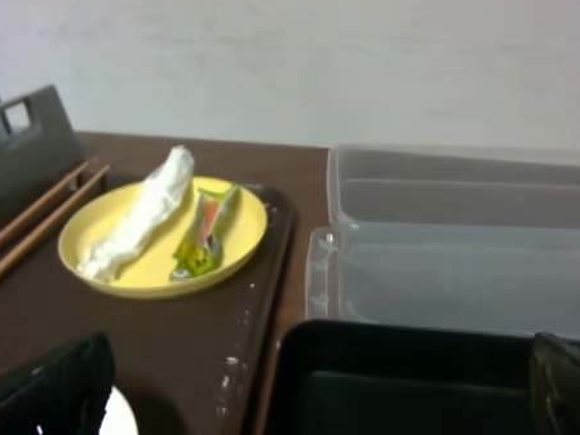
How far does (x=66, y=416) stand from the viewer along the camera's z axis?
0.276ft

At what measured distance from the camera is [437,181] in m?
0.370

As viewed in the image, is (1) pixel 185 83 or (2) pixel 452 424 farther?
(1) pixel 185 83

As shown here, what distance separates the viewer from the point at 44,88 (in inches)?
20.03

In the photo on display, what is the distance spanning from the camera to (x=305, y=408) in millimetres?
261

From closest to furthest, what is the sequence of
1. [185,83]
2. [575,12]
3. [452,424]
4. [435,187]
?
[452,424], [435,187], [575,12], [185,83]

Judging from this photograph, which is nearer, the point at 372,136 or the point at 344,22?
the point at 344,22

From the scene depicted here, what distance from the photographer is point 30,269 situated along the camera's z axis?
1.229 feet

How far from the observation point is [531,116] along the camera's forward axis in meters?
0.541

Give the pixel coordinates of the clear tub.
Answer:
(512, 243)

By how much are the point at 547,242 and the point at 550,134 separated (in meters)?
0.236

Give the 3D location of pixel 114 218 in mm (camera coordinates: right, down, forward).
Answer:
(-176, 1, 431)

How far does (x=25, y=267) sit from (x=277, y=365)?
0.261 meters

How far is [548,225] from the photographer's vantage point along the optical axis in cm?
38.3

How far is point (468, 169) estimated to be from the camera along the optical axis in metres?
0.363

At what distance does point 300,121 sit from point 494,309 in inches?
15.04

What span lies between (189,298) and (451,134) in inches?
16.63

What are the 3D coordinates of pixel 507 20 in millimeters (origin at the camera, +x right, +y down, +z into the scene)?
(264, -240, 489)
